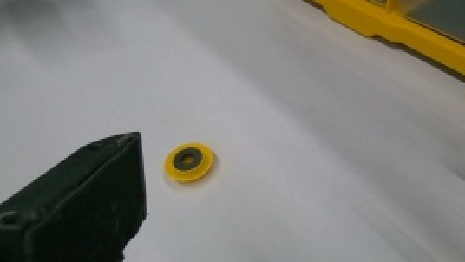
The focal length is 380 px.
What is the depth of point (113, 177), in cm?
7.5
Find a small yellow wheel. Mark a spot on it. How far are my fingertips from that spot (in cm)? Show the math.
Where the fingertips would meet: at (320, 138), depth ≈ 11.2 cm
Small yellow wheel: at (189, 160), depth ≈ 23.6 cm
Forward = object depth − fingertip depth = 23.6 − 11.2 = 12.4 cm
Right of the fingertips ≈ -7.2 cm
Down from the fingertips ≈ 2.1 cm
Straight-line distance = √(forward² + right² + down²) = √(12.4² + (-7.2)² + 2.1²) = 14.5 cm
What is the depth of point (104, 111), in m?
0.28
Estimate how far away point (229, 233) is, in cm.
20.0
